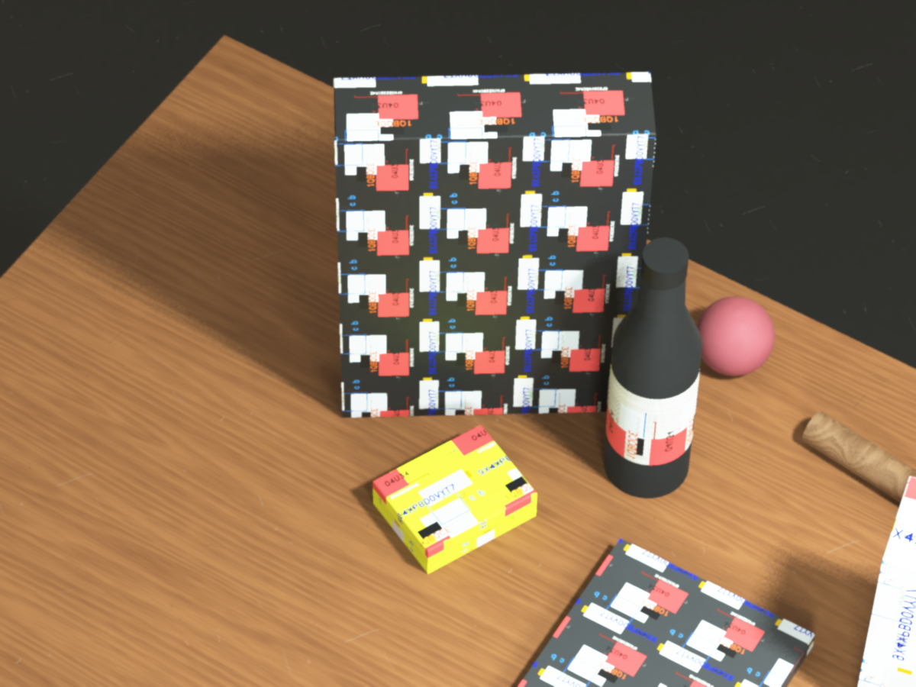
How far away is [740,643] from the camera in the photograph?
2249 mm

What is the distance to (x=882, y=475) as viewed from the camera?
7.633 ft

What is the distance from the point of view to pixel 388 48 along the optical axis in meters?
3.509

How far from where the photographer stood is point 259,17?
3.533 meters

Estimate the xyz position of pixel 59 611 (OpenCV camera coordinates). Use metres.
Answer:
(-0.270, 0.182, 2.276)

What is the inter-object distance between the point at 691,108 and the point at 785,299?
26.3 cm

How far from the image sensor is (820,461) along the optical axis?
236.0cm

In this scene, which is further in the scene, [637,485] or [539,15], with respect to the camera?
[539,15]

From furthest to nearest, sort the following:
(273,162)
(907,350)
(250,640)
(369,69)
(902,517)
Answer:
(369,69) → (907,350) → (273,162) → (250,640) → (902,517)

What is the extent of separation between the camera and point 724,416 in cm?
238.3

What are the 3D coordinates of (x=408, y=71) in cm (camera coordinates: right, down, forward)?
(-5.2, -28.3, 348.9)

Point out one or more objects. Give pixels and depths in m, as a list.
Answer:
- bottle [653, 380]: 2.231 m
- ball [736, 336]: 2.363 m

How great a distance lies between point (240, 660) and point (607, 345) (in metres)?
0.334

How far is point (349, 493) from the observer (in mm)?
2339

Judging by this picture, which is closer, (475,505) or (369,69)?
(475,505)

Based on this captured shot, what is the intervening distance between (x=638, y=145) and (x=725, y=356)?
0.860ft

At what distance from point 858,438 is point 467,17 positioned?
1.292 m

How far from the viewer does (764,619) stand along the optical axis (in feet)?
7.417
